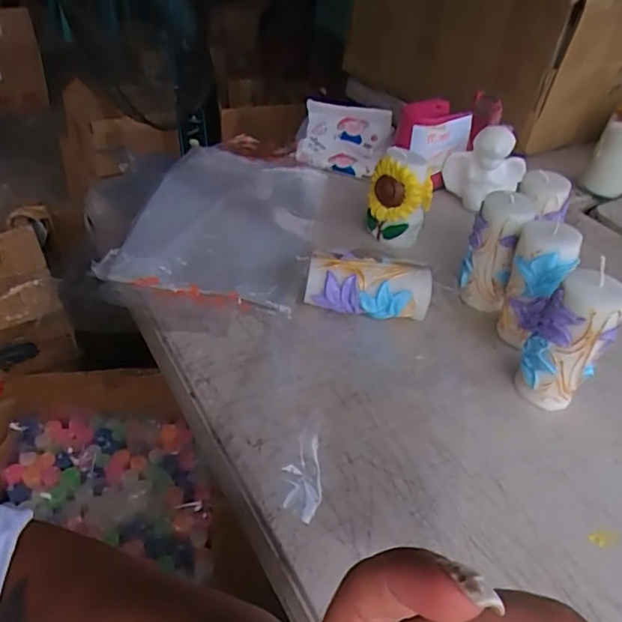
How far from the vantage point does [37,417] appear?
768 millimetres

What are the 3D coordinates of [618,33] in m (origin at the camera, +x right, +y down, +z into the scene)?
(0.451, -0.407, 0.801)

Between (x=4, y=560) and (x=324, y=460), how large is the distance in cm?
19.6

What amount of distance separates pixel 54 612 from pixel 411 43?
1.005m

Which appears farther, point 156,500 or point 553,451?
point 156,500

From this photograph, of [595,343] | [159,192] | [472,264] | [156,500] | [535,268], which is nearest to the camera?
[595,343]

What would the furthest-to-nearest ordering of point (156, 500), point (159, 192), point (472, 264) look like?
point (156, 500) > point (159, 192) > point (472, 264)

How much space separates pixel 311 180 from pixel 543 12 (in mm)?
417

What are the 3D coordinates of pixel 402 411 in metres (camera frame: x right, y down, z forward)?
(0.071, 0.078, 0.425)

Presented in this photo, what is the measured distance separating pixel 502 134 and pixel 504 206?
0.729 ft

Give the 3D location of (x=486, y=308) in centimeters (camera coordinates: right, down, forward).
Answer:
(17.3, -0.3, 53.8)

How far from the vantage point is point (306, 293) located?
0.491 metres

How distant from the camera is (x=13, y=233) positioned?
29.83 inches

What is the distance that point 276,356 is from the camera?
0.463m

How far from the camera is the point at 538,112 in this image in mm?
808

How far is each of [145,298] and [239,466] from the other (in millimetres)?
201

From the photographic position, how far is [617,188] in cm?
78.1

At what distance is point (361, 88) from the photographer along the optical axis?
103.3 centimetres

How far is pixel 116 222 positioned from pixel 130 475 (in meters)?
0.363

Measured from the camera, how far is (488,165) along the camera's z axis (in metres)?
0.681

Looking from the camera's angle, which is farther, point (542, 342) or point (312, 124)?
point (312, 124)

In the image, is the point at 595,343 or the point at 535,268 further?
the point at 535,268

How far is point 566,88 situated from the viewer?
0.808m
